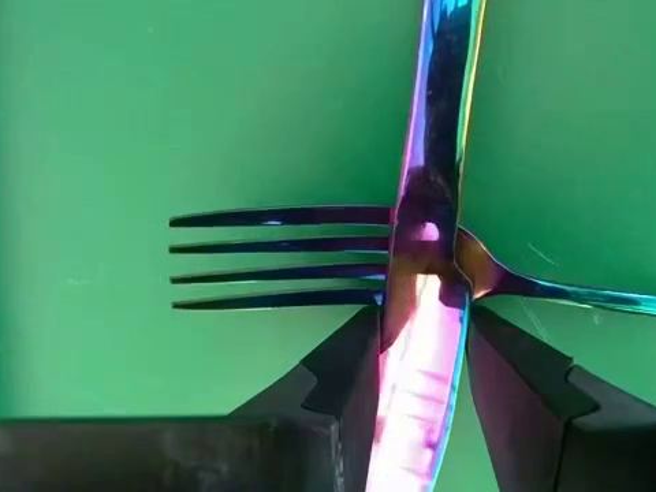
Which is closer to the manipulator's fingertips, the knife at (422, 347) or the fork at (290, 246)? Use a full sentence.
Of the two candidates, the knife at (422, 347) and the fork at (290, 246), the one nearest the TCP is the knife.
